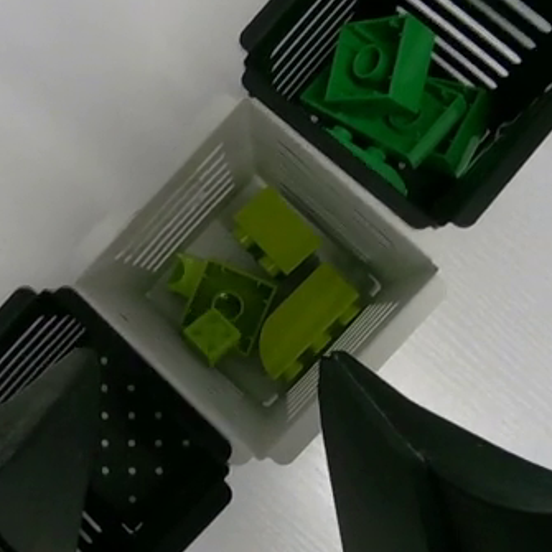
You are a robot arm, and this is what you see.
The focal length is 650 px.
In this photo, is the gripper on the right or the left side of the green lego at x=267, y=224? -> left
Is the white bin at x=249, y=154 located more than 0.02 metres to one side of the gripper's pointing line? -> yes
